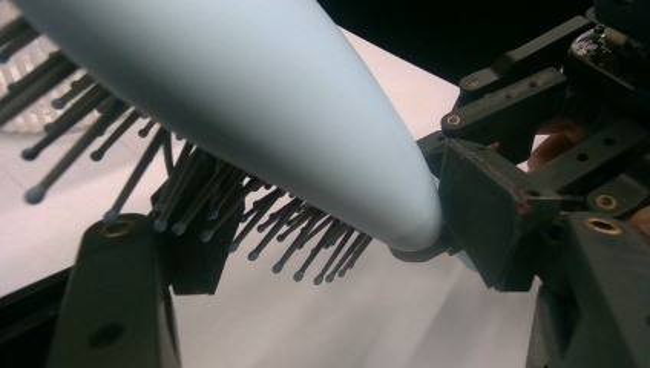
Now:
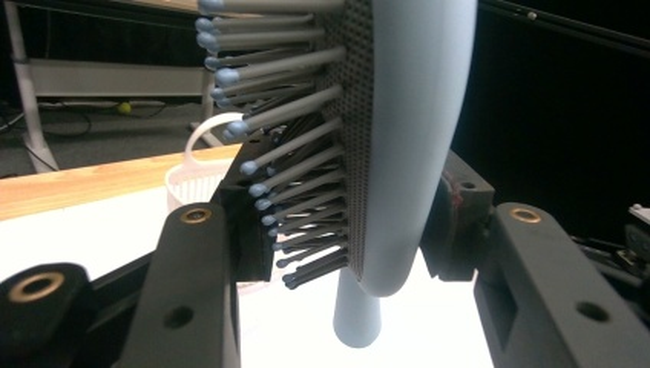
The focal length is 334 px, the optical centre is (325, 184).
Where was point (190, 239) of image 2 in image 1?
on the gripper
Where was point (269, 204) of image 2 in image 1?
moved
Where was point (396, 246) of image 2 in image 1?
moved
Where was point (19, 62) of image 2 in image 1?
out of view
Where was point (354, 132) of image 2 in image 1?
moved
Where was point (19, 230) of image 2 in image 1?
out of view
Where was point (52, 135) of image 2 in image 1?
out of view
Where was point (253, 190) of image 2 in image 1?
moved
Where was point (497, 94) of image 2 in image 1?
out of view
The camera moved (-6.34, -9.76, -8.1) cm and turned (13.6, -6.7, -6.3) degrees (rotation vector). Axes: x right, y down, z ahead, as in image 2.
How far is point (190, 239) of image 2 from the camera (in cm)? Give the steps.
In image 1: it moves with the camera, so can't triangulate
Depth ~ 7.0 cm
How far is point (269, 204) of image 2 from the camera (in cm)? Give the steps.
In image 1: it moved, so can't triangulate
Depth ~ 8.4 cm
